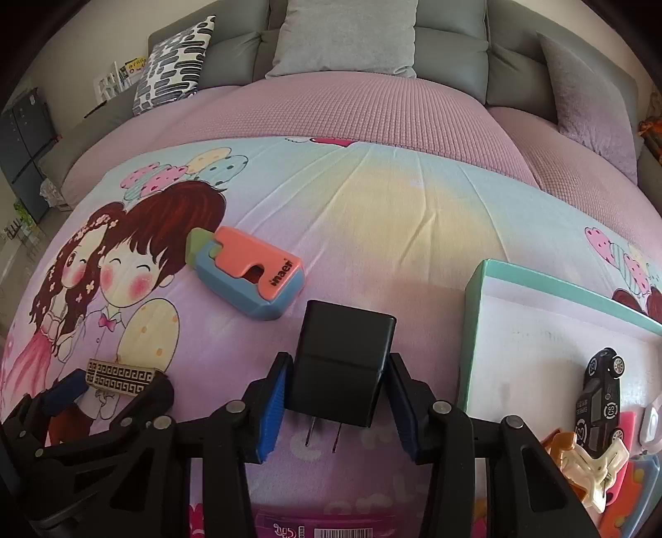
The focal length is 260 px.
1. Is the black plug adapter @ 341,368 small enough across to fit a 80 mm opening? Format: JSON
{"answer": true}
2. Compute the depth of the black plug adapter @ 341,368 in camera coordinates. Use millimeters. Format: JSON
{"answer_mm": 105}
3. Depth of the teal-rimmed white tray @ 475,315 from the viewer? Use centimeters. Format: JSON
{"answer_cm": 10.8}
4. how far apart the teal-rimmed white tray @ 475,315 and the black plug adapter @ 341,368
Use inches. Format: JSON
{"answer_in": 2.7}
